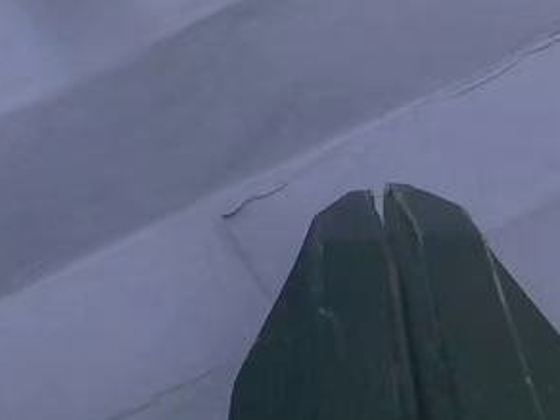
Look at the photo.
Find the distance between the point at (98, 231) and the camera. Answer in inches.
4.1in
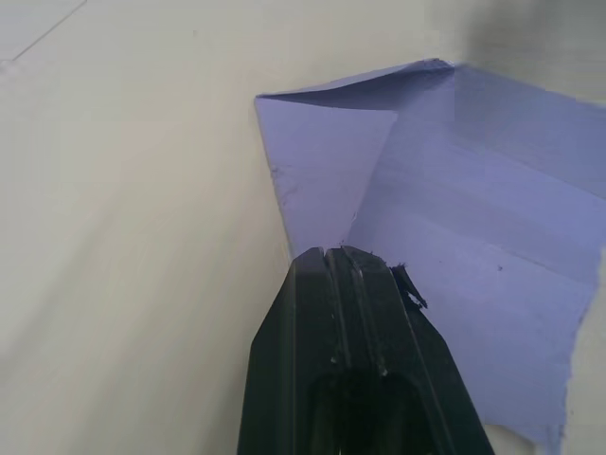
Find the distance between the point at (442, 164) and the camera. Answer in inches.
5.4in
